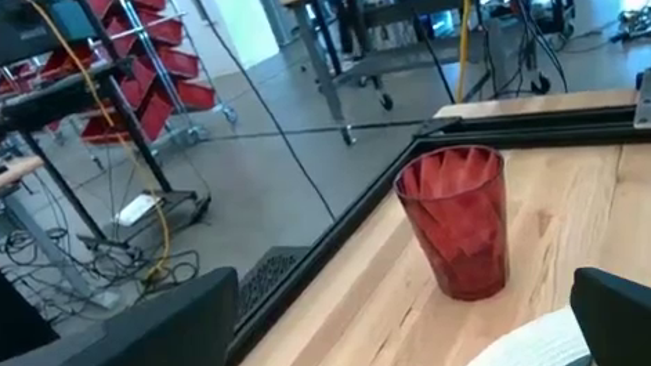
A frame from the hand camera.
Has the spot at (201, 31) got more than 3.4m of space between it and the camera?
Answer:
Yes.
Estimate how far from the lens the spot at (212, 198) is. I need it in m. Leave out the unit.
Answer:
3.204
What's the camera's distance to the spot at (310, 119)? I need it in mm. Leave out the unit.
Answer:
3926
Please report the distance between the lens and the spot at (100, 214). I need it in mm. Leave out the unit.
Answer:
3303
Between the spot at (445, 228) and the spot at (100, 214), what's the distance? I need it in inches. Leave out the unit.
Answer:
133.9
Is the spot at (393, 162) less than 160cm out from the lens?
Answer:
Yes.
